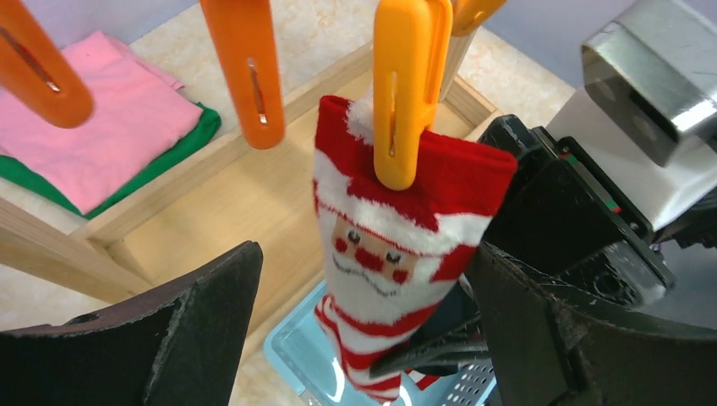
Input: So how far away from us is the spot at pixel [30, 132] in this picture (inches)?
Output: Around 18.0 inches
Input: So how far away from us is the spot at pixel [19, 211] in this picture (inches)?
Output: Around 8.8 inches
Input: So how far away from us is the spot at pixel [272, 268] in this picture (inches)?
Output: Around 18.7 inches
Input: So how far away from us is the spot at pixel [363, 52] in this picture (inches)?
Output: Around 23.2 inches
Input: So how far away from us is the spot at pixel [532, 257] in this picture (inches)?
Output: Around 6.3 inches
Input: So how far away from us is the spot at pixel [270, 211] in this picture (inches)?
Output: Around 19.9 inches
